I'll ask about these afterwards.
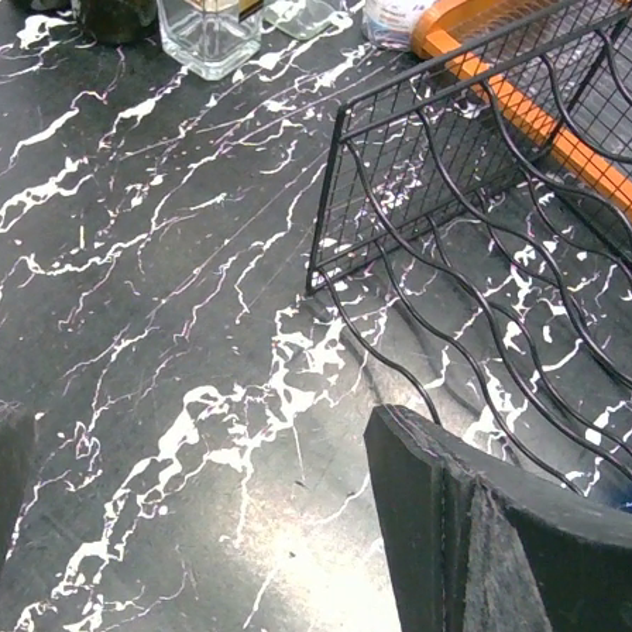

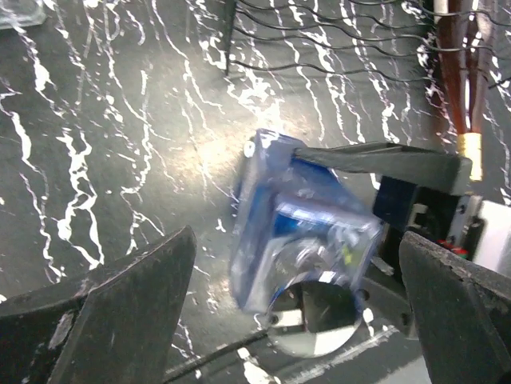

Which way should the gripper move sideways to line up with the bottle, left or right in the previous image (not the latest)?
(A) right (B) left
B
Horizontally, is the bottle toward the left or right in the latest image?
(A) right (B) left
A
